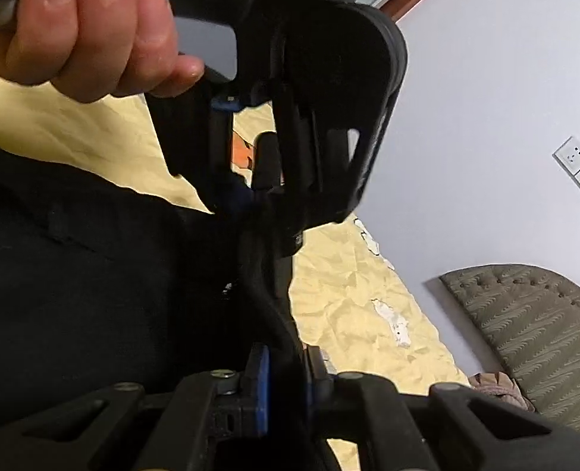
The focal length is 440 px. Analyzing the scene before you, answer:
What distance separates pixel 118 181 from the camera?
26.8 centimetres

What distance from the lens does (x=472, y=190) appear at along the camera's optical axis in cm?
119.5

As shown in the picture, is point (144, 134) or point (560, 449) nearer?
point (560, 449)

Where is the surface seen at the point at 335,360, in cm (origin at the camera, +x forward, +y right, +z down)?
(33.4, 3.6, 9.7)

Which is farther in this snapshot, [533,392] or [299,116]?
[533,392]

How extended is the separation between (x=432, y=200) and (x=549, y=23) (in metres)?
0.724

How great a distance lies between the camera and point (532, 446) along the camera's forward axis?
2.30 inches

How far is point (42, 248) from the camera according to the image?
177 mm

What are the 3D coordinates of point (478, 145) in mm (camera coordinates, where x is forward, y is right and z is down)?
(1199, 551, -268)

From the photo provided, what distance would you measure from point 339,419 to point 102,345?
0.119 metres

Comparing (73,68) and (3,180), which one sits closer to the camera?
(73,68)

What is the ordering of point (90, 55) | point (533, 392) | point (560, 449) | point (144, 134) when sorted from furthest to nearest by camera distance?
point (533, 392), point (144, 134), point (90, 55), point (560, 449)

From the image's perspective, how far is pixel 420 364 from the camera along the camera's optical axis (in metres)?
0.458

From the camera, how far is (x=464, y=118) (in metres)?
1.223

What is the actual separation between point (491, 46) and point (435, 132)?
354 millimetres

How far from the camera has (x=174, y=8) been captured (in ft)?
0.422

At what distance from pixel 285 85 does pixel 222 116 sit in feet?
0.122

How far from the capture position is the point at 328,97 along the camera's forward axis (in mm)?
149

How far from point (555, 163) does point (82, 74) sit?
129.6cm

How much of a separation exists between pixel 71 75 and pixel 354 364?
1.011 feet

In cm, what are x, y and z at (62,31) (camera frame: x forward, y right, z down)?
(9.9, -6.1, -5.6)

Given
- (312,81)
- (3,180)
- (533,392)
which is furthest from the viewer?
(533,392)

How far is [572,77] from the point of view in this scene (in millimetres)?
1087
